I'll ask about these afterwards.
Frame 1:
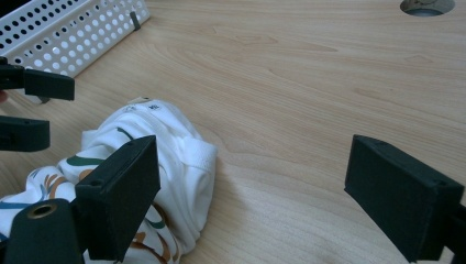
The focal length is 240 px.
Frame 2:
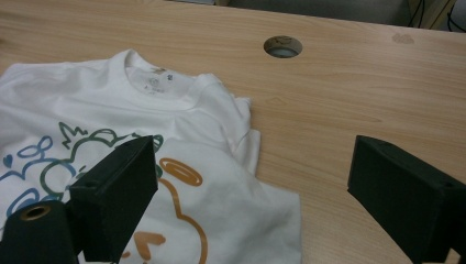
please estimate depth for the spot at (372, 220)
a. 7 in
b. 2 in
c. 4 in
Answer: a
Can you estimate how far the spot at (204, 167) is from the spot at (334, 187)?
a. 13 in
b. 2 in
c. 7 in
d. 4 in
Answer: d
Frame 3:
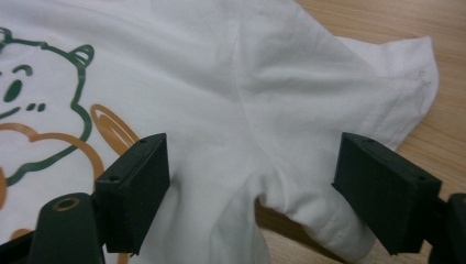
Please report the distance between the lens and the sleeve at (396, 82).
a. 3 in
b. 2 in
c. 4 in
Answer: c
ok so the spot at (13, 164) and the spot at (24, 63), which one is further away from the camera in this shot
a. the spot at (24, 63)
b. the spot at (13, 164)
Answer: a
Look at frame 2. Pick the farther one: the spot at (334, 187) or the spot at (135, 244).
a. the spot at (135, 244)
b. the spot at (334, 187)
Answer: b
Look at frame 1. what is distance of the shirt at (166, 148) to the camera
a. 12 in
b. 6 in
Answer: b
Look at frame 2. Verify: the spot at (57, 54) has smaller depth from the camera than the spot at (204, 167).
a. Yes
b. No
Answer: b
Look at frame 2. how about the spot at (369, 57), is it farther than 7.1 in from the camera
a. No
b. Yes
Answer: b
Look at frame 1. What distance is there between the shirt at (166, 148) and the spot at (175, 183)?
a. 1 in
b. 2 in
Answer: a
